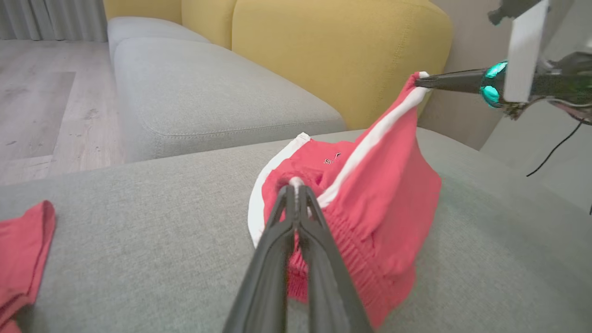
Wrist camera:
(1) Does the camera see the spot at (x=367, y=116) at a greater distance than the spot at (x=179, y=22)?
Solution: no
(2) Could you work out the distance between the spot at (x=427, y=306) and the yellow backrest seen at (x=332, y=55)?
Solution: 76.5 cm
(3) Which is at less depth: the yellow backrest seen at (x=332, y=55) or the spot at (x=234, y=48)?
Solution: the yellow backrest seen at (x=332, y=55)
(4) Please determine how far apart the spot at (x=131, y=174) and the spot at (x=367, y=116) are.
Solution: 63.9 cm
(5) How far apart, point to point, are the spot at (x=179, y=22) and the spot at (x=60, y=210)?
Solution: 255.4 cm
(6) Find the real distance, not the image one, between the spot at (x=234, y=48) and the spot at (x=100, y=218).
Solution: 139.5 cm
(7) Need to know how much deeper the spot at (x=131, y=174) is than the spot at (x=60, y=210).
Solution: 5.9 cm
(8) What's the camera's distance to the spot at (x=100, y=218)?
Solution: 19.5 cm
